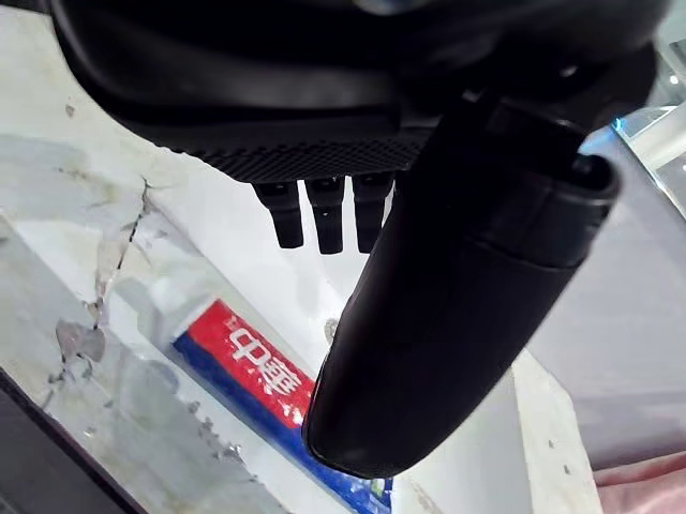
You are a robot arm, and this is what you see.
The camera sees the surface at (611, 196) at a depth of 1.8 inches.
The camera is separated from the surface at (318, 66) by 1.8 inches.
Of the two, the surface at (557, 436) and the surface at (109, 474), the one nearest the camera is the surface at (109, 474).
